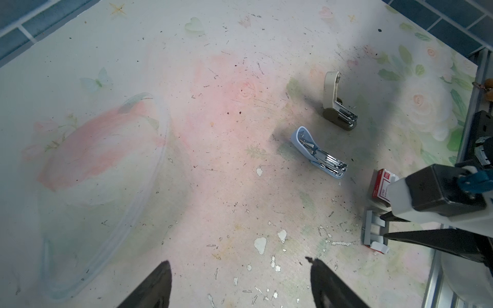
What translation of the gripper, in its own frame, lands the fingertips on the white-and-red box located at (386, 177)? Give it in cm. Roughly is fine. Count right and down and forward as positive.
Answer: 25, 6, 19
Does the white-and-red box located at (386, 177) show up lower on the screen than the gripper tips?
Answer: no
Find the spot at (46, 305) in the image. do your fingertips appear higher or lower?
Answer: higher
